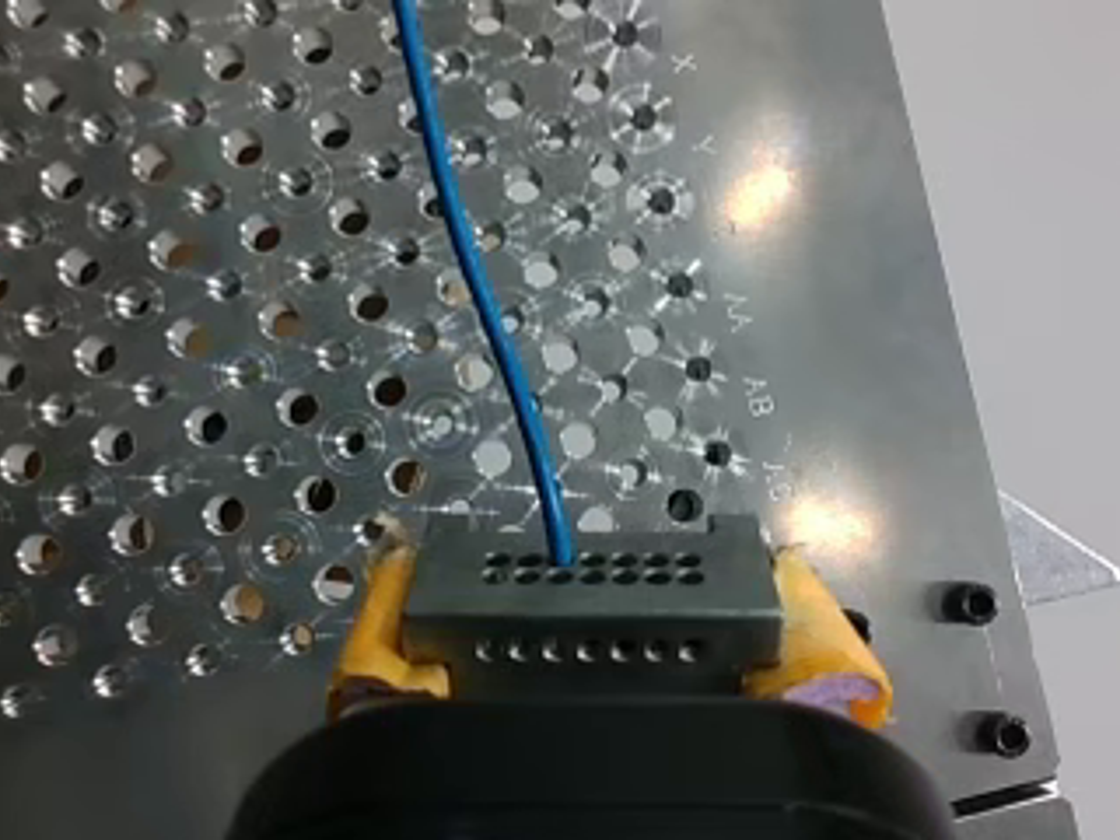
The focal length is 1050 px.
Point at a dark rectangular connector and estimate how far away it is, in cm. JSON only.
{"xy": [649, 621], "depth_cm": 10.7}
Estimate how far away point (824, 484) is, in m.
0.242
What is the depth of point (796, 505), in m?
0.241
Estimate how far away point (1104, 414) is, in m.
0.265
